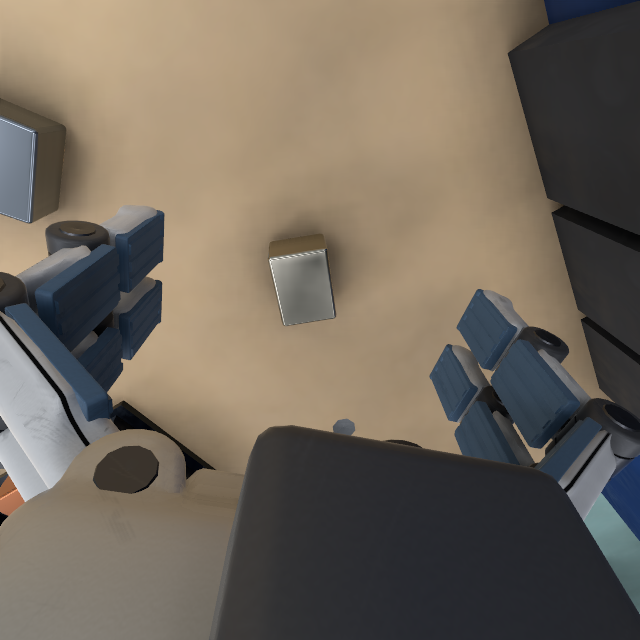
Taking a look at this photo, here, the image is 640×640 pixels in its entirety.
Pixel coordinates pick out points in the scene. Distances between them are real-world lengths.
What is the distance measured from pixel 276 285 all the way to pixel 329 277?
0.095 feet

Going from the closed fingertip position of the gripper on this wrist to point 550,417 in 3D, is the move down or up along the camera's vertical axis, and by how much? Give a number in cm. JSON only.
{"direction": "down", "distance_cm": 3.3}

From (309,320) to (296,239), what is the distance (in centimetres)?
4.7

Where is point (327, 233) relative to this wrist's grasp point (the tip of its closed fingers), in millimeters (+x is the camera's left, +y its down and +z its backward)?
(-6, -44, -62)

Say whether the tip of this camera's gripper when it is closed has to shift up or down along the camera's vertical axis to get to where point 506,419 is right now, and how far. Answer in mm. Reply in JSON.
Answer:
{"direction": "down", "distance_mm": 41}

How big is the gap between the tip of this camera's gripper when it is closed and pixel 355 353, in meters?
0.117

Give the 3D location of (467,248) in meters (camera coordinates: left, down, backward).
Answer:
(-0.090, -0.044, -0.224)

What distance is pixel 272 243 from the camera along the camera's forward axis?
0.207 metres

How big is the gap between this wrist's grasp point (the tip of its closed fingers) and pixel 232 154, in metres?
0.096

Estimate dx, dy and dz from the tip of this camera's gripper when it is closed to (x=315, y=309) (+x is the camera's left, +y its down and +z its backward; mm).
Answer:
(0, 0, -58)

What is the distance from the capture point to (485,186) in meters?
0.205

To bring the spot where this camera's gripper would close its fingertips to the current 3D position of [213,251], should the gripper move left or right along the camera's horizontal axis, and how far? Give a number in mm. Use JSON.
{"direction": "left", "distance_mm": 60}

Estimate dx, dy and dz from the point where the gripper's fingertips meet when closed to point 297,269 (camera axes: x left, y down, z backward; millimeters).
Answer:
(10, -20, -45)

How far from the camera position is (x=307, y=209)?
204mm

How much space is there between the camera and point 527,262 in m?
0.232

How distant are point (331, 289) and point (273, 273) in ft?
0.108

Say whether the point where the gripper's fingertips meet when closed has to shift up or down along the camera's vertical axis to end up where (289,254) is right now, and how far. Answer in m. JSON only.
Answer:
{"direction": "up", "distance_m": 0.028}

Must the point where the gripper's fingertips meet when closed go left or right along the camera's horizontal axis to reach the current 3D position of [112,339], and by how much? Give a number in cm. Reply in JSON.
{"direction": "left", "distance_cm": 6.1}

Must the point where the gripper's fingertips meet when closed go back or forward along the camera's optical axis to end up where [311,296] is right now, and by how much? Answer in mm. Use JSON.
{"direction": "forward", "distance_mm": 54}

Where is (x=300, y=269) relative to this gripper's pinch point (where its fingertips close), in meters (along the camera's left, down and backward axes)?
(0.008, -0.020, -0.045)
